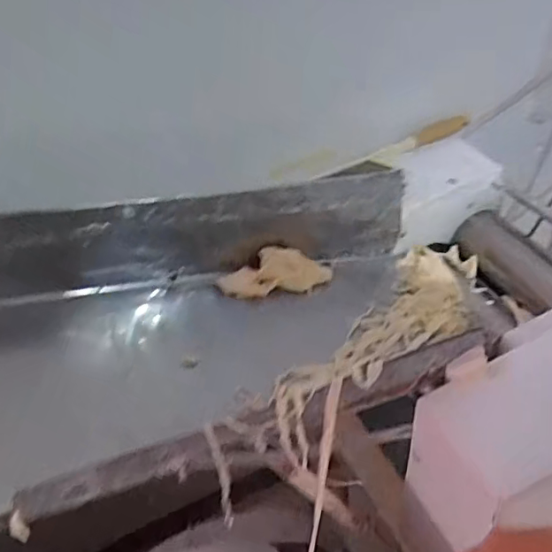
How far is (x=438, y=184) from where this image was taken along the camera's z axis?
87.1 centimetres

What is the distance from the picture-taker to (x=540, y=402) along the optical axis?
596 millimetres

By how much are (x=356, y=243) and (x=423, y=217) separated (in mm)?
121

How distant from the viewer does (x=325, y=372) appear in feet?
2.008

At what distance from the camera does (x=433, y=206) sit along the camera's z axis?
0.854 metres

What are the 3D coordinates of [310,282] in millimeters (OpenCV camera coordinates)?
(45, 9, 737)

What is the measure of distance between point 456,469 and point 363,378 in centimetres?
20.9

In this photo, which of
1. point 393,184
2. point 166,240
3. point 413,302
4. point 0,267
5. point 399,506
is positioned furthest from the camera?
point 399,506

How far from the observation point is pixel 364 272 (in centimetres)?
80.0

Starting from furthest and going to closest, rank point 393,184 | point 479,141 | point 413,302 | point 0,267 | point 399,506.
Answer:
point 479,141
point 399,506
point 393,184
point 413,302
point 0,267

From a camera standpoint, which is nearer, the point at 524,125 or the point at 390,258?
the point at 390,258

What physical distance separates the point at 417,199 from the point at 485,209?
0.429ft

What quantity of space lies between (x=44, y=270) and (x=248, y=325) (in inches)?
9.49

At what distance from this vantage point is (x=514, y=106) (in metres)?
1.027

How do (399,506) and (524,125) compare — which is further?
(524,125)

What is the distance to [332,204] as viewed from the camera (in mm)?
743

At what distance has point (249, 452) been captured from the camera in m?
0.497

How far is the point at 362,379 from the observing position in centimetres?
50.3

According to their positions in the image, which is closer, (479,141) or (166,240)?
(166,240)

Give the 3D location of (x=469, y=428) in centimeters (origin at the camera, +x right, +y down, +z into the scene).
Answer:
(20.5, 16.2, 60.1)

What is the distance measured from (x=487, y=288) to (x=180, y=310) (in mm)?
452

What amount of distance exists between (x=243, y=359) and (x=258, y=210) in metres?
0.183

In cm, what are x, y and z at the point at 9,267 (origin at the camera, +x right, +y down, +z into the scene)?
(-28.0, -0.9, 59.6)
